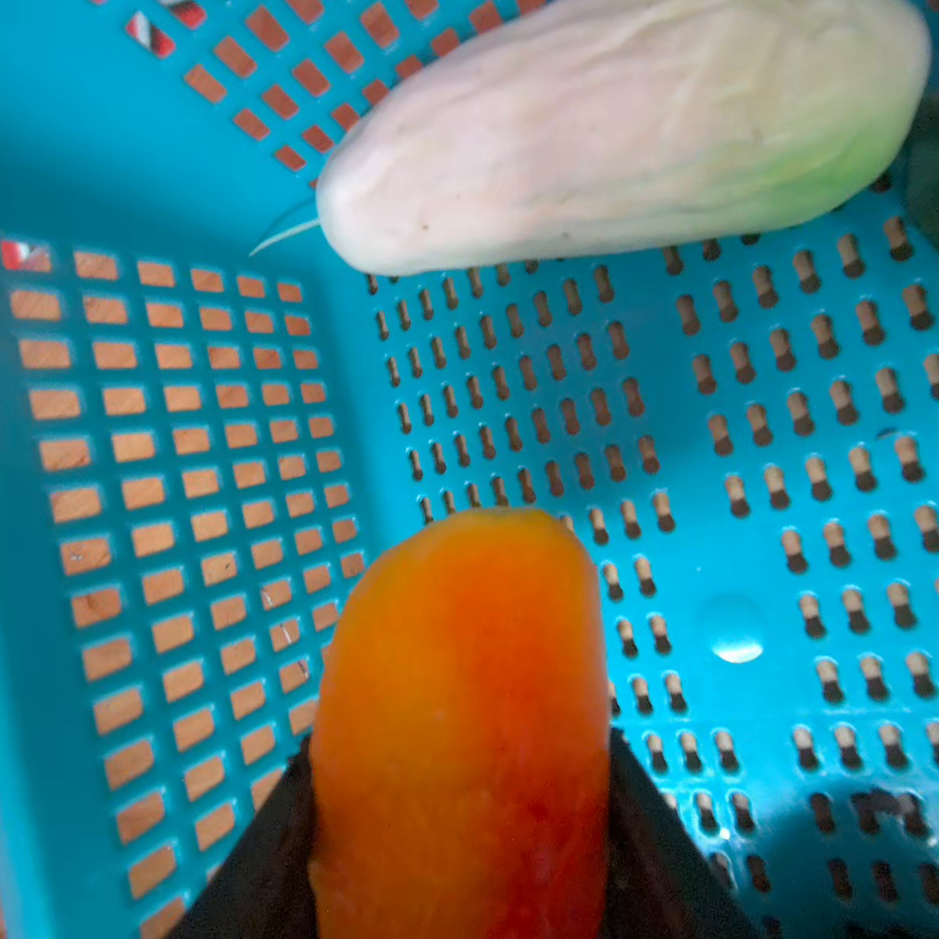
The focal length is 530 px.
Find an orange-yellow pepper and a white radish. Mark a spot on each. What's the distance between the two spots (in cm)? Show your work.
Orange-yellow pepper: at (463, 649), depth ~ 7.3 cm
White radish: at (609, 131), depth ~ 10.1 cm
Gap in the image plane ~ 8.8 cm
Depth gap = 10.1 - 7.3 = 2.8 cm
Distance = sqrt(gap in the image plane**2 + depth gap**2) = sqrt(8.8**2 + 2.8**2) = 9.2 cm
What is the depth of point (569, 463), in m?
0.15
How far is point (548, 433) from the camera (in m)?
0.16
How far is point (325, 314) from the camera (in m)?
0.18
